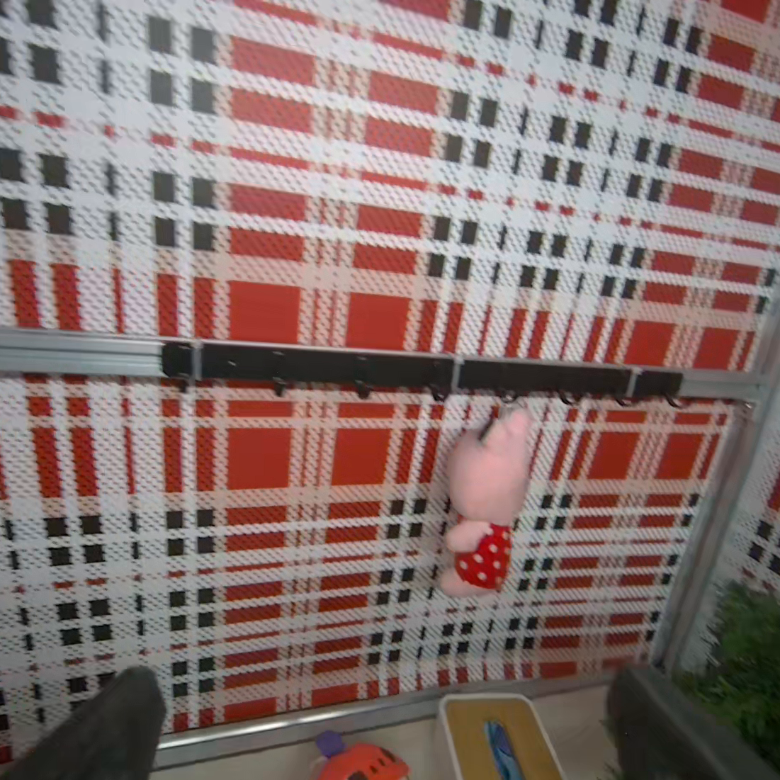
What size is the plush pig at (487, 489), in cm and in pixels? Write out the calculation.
Real size ≈ 18.8 cm
Edge pixels: (478, 594), (493, 420)
Apparent size = √((493 − 478)² + (594 − 420)²) = 175 px
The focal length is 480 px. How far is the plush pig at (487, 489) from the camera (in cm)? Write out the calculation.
Distance = focal length × real size / apparent size = 480 × 18.8 / 175 = 51.6 cm
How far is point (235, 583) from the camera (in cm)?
57.4
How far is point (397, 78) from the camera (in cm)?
42.6
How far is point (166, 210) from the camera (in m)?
0.41
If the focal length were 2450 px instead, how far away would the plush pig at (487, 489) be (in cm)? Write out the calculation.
Distance = focal length × real size / apparent size = 2450 × 18.8 / 175 = 263.2 cm
